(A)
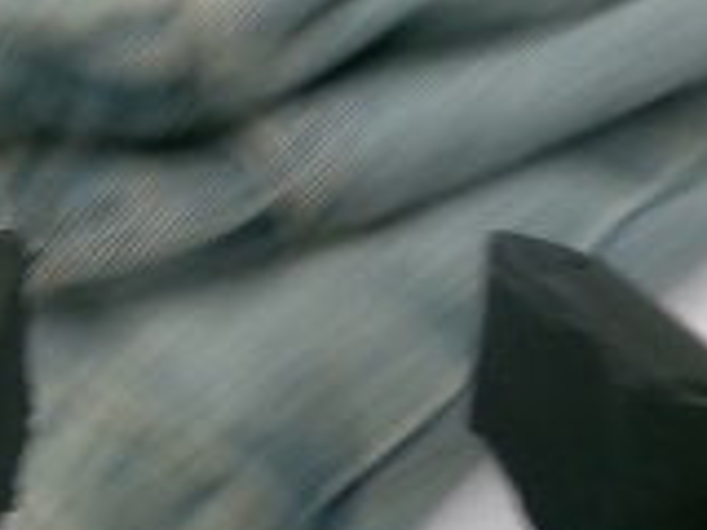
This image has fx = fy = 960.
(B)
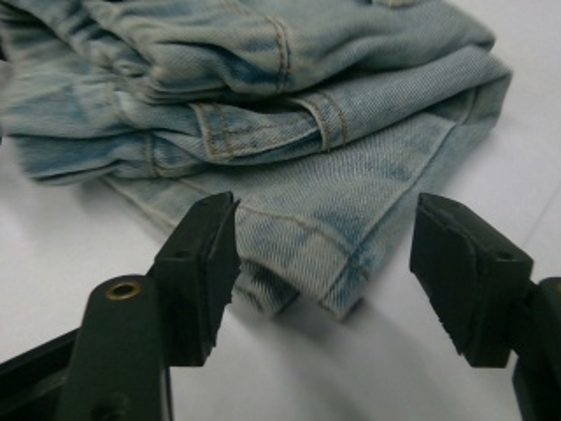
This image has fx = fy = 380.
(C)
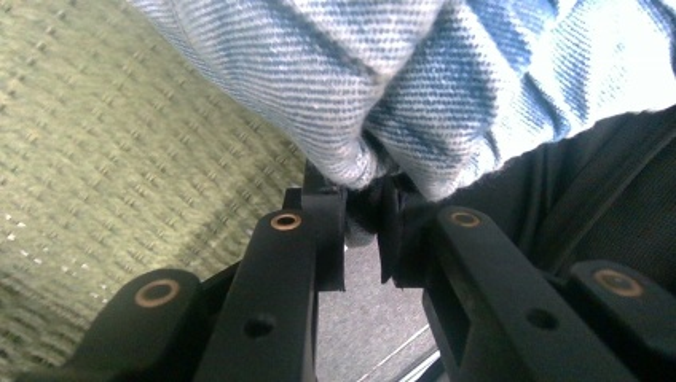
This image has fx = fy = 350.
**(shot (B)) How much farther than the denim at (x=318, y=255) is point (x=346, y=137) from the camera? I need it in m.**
The gap is 0.022 m.

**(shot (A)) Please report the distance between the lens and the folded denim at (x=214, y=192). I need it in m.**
The folded denim at (x=214, y=192) sits about 0.123 m away.

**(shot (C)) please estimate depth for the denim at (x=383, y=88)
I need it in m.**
It's roughly 0.066 m from the lens.

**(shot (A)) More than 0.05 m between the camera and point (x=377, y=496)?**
yes

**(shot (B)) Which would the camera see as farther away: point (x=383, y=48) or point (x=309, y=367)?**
Point (x=383, y=48) is further.

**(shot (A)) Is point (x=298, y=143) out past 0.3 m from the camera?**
no

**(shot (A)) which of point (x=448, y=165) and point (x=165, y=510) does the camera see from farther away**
My answer is point (x=448, y=165).

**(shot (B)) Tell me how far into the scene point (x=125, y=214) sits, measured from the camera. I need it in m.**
0.153 m from the camera.

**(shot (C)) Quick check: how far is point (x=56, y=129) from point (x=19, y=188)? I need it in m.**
The distance is about 0.054 m.

